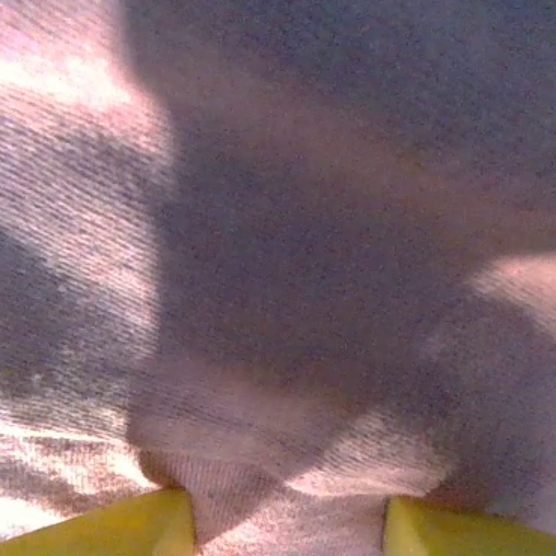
1. What's the distance from the claw tips to the pink cloth located at 299,442, in metres?
0.018 meters.
